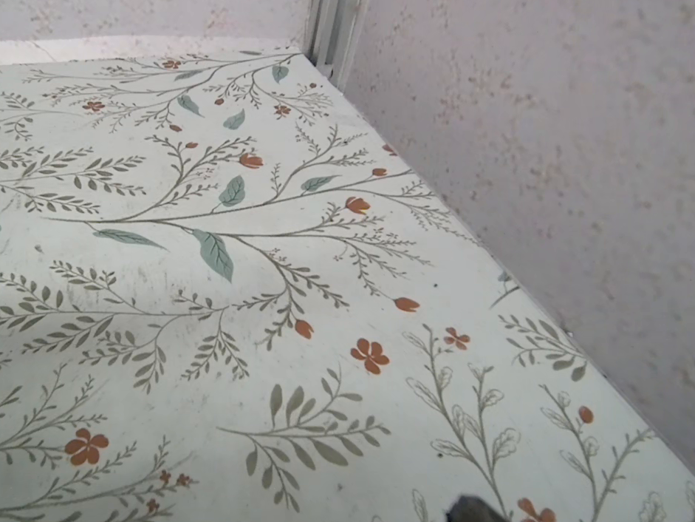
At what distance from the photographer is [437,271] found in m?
0.294

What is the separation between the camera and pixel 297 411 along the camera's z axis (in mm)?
209

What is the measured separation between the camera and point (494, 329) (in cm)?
27.4

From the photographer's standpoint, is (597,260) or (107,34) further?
(107,34)

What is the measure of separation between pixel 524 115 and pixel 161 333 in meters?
0.269

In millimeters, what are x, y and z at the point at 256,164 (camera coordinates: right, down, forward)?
(-62, -61, 328)

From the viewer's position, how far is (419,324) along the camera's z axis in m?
0.263

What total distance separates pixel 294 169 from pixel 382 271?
97mm

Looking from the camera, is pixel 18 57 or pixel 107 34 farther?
pixel 107 34

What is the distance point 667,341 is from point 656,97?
116mm

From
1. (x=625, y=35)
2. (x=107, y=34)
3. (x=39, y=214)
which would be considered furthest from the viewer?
(x=107, y=34)

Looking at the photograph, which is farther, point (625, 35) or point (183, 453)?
point (625, 35)

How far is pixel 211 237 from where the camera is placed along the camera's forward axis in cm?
26.8

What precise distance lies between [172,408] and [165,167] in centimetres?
16.6

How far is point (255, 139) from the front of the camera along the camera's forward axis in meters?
0.349

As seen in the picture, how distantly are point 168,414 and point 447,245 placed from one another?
0.615 ft

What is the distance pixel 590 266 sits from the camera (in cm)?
33.9

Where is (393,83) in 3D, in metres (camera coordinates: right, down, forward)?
(0.035, -0.148, 0.465)

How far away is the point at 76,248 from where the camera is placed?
236mm

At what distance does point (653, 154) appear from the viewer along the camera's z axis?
30.1cm

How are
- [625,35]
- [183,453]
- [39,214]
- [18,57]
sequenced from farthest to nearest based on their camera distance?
[18,57], [625,35], [39,214], [183,453]

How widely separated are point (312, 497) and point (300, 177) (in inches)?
7.67

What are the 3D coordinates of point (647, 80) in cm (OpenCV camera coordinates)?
(14.3, -8.6, 29.8)
